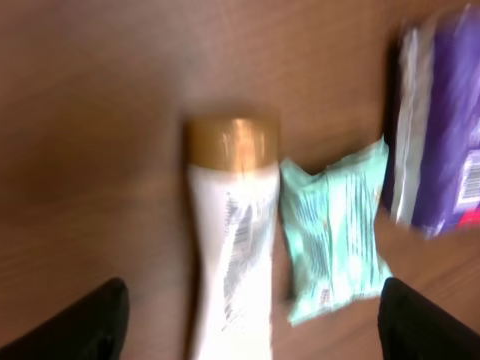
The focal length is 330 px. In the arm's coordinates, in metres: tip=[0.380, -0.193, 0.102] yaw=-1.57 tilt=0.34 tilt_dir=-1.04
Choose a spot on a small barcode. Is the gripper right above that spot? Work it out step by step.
Small barcode: pixel (477, 163)
Where the gripper would land: (199, 197)
Error right in the image: about 0.155 m
Error up in the image: about 0.018 m
Image right, in the arm's axes = (cos(yaw), sin(yaw)) = (cos(-1.57), sin(-1.57)) = (0.001, -1.000)
Image up, in the arm's axes = (-sin(yaw), cos(yaw)) = (1.000, 0.001)
Move = error right * image right + error up * image up = 0.155 * (0.001, -1.000) + 0.018 * (1.000, 0.001) = (0.018, -0.155) m
Goal = tip + move = (0.380, -0.193) + (0.018, -0.155) = (0.398, -0.348) m
Distance to move = sqrt(0.018^2 + (-0.155)^2) = 0.156 m
Lined up (within 0.02 m)? 0.156 >= 0.02, so no
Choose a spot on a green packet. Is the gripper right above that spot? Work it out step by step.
Green packet: pixel (328, 199)
Where the gripper would land: (199, 197)
Error right in the image: about 0.074 m
Error up in the image: about -0.005 m
Image right, in the arm's axes = (cos(yaw), sin(yaw)) = (cos(-1.57), sin(-1.57)) = (0.001, -1.000)
Image up, in the arm's axes = (-sin(yaw), cos(yaw)) = (1.000, 0.001)
Move = error right * image right + error up * image up = 0.074 * (0.001, -1.000) + (-0.005) * (1.000, 0.001) = (-0.005, -0.074) m
Goal = tip + move = (0.380, -0.193) + (-0.005, -0.074) = (0.375, -0.267) m
Distance to move = sqrt((-0.005)^2 + (-0.074)^2) = 0.074 m
Lined up (within 0.02 m)? 0.074 >= 0.02, so no
